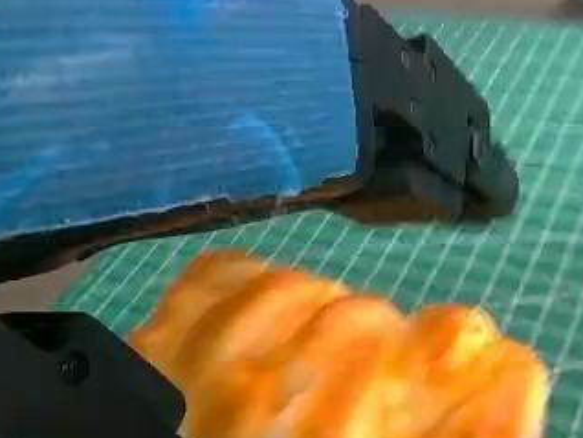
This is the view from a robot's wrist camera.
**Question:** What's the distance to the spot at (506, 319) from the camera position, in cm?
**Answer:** 20.8

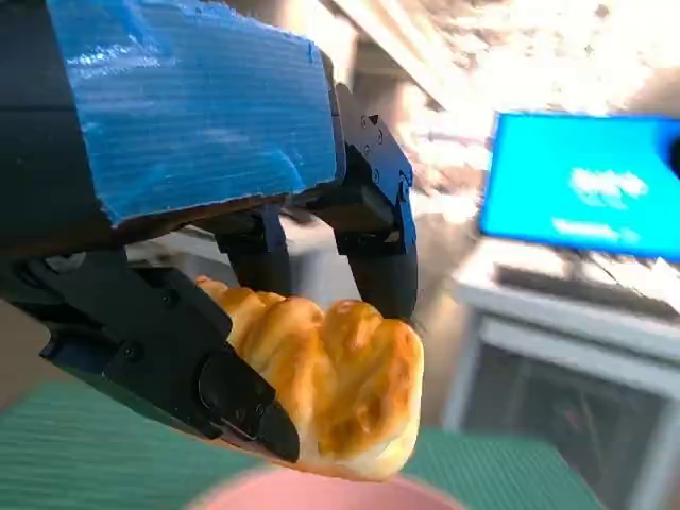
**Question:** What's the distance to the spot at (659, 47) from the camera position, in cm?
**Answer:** 375.2

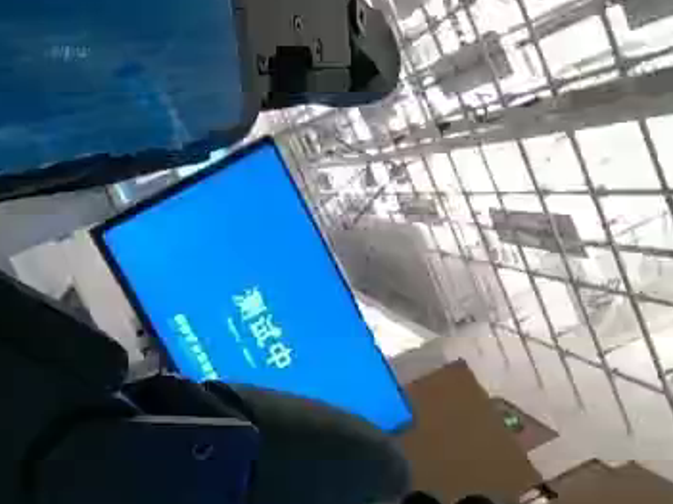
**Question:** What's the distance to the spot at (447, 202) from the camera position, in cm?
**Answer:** 544.6

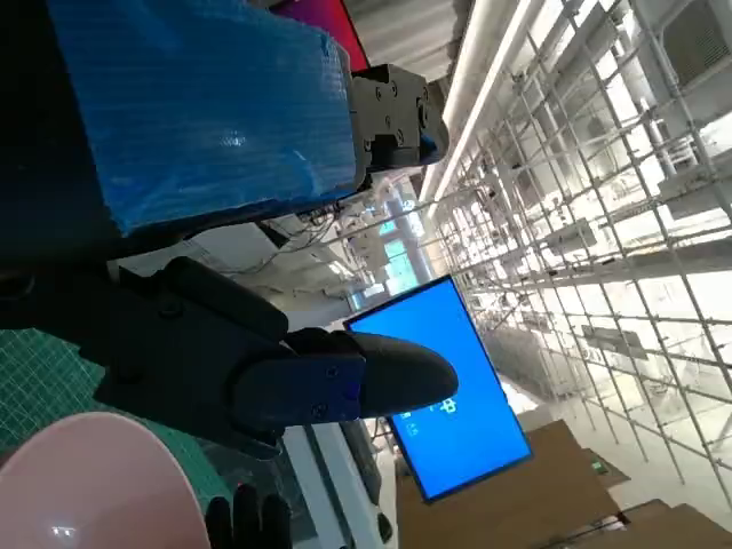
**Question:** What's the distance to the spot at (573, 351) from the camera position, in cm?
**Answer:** 491.0

